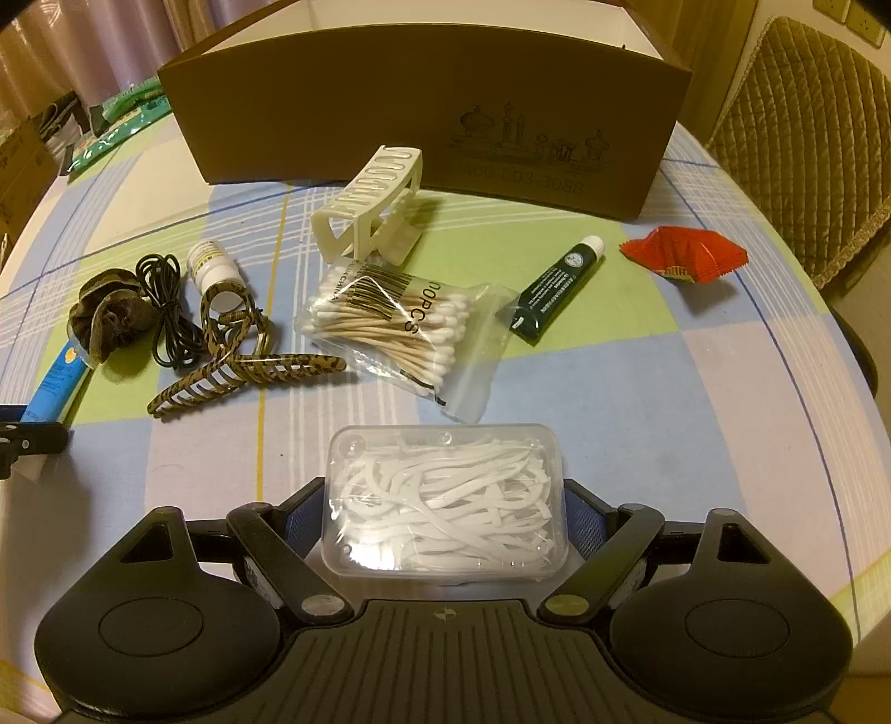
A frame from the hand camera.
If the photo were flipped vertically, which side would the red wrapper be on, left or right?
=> right
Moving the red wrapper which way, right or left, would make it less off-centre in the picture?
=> left
